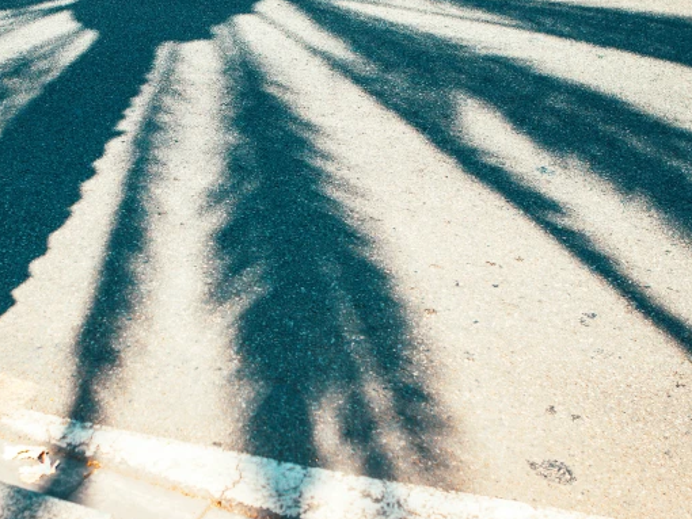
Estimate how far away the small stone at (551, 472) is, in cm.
284.0
